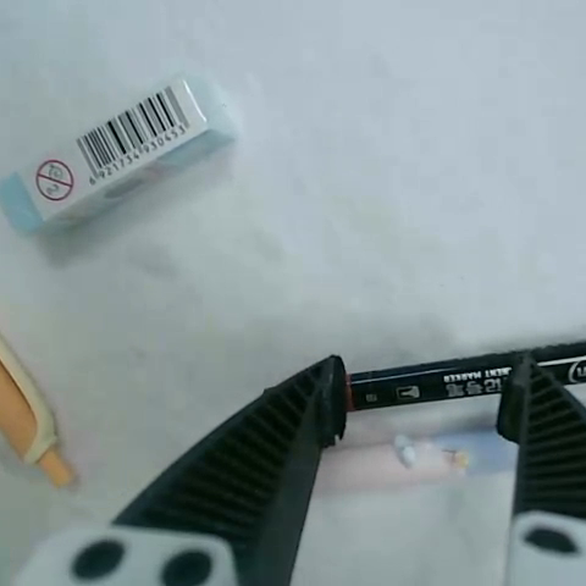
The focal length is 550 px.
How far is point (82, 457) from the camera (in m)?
0.166
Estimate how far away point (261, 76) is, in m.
0.143
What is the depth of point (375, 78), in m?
0.140
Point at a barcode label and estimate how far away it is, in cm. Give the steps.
Pixel: (156, 121)
Endpoints: (85, 161), (181, 107)
Size in the image = sqrt((181 - 85)^2 + (161 - 107)^2) = 110 px
True size ≈ 2.7 cm
Depth = focal length * true size / size in the image = 550 * 2.7 / 110 = 13.5 cm
